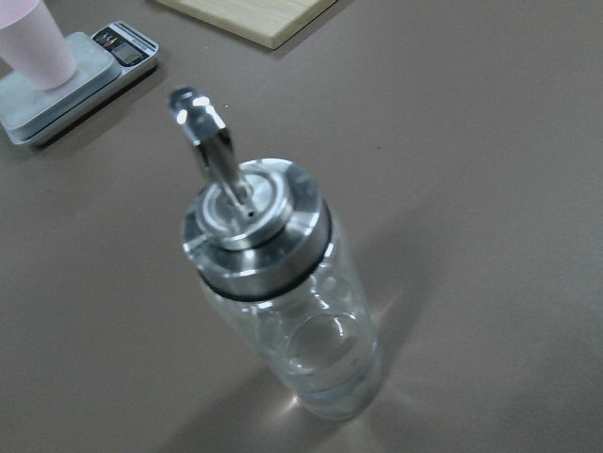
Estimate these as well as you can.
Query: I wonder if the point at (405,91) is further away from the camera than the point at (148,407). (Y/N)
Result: Y
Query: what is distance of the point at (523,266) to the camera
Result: 28.2 centimeters
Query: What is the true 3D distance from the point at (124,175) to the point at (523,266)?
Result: 37.2 centimeters
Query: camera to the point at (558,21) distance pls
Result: 40.7 centimeters
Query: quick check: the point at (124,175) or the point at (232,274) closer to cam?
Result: the point at (232,274)
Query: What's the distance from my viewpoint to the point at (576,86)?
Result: 35.7 centimeters
